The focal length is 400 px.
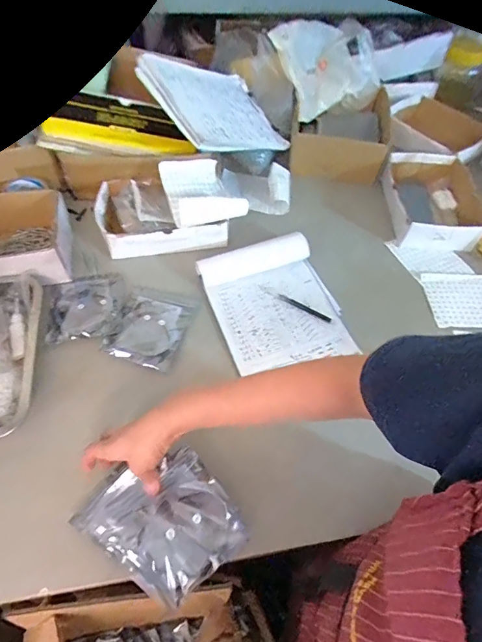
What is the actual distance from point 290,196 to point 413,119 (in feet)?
2.20

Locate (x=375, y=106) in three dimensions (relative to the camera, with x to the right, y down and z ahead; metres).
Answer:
(0.341, -0.547, 1.006)

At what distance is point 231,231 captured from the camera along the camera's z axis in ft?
2.75

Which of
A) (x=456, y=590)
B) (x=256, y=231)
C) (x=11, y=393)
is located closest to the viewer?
(x=456, y=590)

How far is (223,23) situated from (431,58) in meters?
0.56

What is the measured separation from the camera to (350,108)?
3.530 ft

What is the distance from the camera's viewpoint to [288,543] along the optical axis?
1.898ft

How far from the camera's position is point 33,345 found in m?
0.61

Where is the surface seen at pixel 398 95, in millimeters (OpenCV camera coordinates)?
(461, -661, 1160)

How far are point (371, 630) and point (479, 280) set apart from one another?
0.71m

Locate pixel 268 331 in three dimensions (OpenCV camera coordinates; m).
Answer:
(0.049, 0.018, 0.697)

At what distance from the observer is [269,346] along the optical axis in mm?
678

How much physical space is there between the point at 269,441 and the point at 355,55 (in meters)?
1.03

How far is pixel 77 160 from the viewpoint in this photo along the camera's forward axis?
80.1 cm

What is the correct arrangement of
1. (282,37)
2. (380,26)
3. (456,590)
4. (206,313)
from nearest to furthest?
(456,590) → (206,313) → (282,37) → (380,26)

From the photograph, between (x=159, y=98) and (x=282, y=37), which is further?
(x=282, y=37)

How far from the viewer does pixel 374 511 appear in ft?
1.85

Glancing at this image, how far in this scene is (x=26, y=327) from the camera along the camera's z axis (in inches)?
25.01

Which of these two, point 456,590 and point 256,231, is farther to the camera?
point 256,231

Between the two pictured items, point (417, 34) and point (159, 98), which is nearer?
point (159, 98)

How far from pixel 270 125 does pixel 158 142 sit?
0.989ft

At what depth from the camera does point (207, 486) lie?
1.714 ft

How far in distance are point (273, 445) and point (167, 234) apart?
0.42 m
